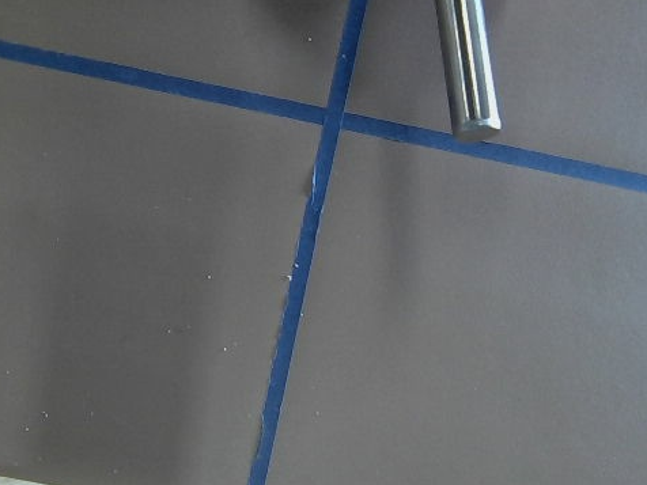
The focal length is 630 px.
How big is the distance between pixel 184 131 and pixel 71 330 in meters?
0.133

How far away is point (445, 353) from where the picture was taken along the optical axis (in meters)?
0.368

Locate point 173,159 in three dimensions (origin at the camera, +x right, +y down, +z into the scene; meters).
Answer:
(-0.087, -0.048, 0.361)

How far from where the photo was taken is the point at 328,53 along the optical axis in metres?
0.368

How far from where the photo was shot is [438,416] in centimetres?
36.7

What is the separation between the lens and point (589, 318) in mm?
374

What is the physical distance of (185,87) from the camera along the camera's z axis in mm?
362

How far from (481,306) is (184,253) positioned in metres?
0.176

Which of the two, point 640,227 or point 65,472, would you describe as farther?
point 640,227

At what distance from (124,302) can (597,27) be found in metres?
0.317

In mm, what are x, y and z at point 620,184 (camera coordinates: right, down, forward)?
(172, -34, 376)

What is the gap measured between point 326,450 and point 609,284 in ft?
0.627

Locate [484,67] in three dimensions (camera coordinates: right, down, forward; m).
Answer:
(0.065, -0.070, 0.260)

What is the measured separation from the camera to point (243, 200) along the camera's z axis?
0.363 metres

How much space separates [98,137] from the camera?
0.359 meters

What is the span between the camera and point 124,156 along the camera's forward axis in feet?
1.180

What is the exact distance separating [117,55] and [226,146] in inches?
3.20

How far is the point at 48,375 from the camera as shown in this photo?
0.355 metres

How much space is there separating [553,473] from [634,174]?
0.181 meters
